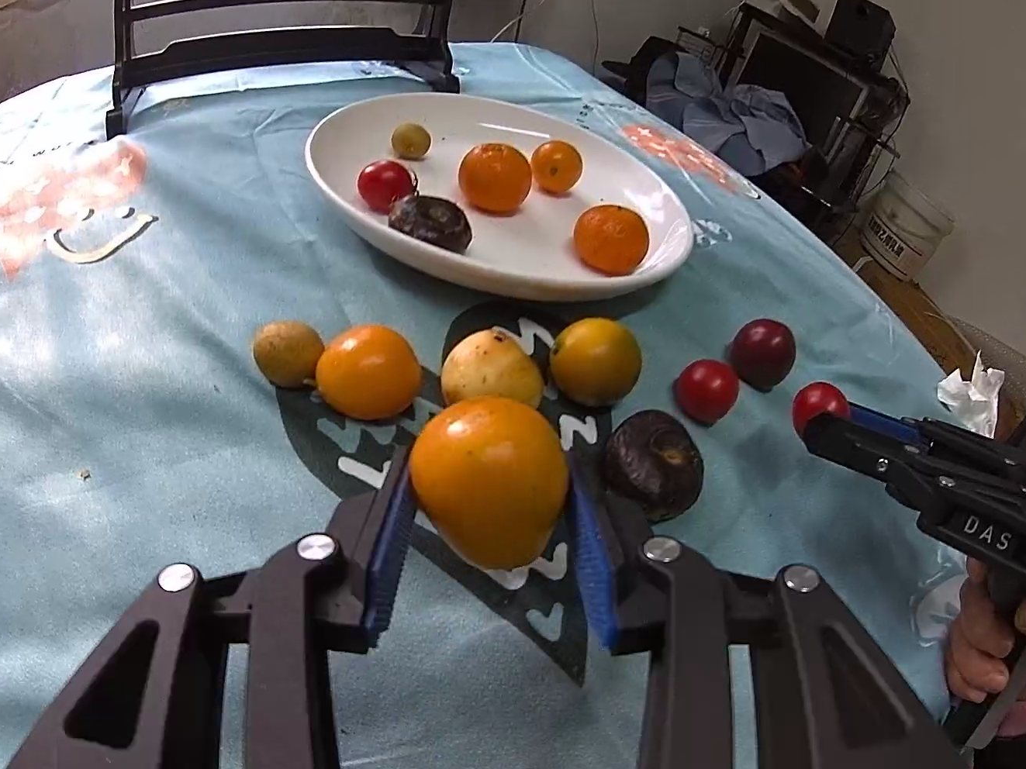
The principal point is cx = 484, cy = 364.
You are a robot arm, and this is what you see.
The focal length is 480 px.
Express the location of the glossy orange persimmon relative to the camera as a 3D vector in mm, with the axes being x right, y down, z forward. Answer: 0, 34, 103
